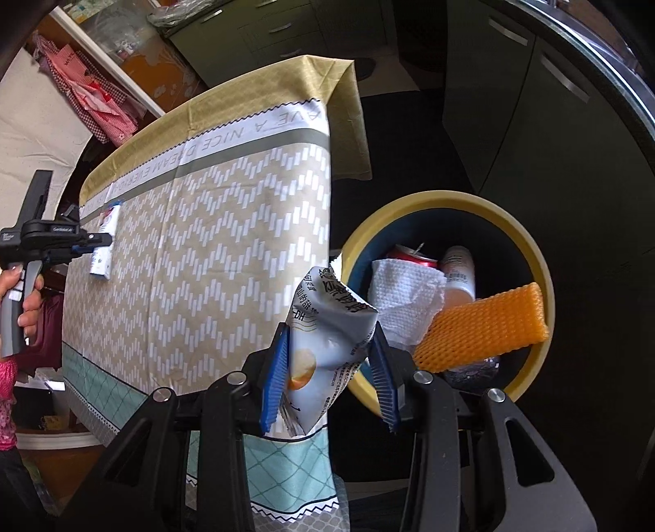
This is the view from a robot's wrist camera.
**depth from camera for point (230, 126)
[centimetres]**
27.5 cm

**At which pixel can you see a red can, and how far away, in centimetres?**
(409, 252), 26.9 cm

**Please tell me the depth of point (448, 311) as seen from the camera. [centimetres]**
23.8 cm

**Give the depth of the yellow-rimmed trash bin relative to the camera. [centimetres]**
19.2 cm

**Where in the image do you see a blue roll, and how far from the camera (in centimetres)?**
no blue roll in this image

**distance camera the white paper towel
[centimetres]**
25.5 cm

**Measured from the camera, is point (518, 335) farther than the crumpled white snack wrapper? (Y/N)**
Y

